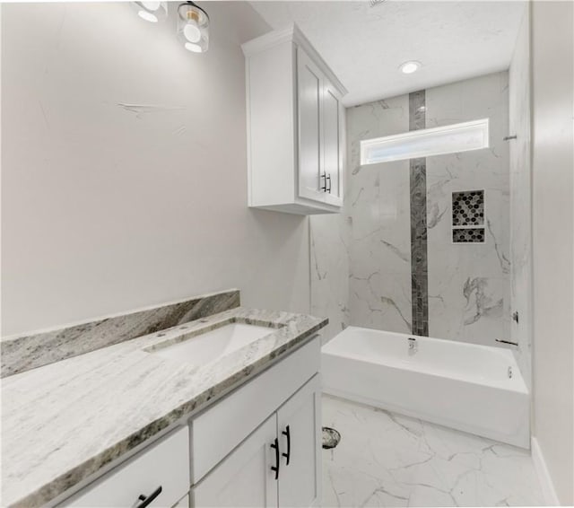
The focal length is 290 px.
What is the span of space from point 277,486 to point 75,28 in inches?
66.6

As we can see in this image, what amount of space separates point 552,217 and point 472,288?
144 centimetres

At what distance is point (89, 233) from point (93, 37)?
0.69m

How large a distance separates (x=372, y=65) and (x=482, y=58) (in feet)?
2.71

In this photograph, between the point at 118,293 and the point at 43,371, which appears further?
the point at 118,293

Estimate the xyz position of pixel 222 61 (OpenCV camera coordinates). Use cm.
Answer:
(-34, -102, 155)

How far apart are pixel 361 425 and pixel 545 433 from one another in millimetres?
1011

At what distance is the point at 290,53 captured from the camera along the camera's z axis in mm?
1520

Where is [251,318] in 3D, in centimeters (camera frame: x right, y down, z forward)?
(-17, 30, 136)

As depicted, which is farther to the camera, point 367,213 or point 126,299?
point 367,213

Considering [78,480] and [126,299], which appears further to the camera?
[126,299]

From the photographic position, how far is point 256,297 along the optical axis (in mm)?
1790

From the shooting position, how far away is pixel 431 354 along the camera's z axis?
8.77 ft

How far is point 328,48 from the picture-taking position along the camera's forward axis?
6.83 ft

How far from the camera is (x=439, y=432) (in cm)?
198

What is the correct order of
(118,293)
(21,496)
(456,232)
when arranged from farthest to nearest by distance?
(456,232) > (118,293) > (21,496)

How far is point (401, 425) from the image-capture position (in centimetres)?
204

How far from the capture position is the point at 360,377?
7.54 ft

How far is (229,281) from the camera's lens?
1590 millimetres

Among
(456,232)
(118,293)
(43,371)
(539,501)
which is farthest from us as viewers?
(456,232)

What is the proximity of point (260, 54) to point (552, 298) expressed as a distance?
6.26 ft

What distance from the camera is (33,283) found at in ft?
2.89

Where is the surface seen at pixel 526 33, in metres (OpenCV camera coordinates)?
(1.43, -1.31, 1.74)
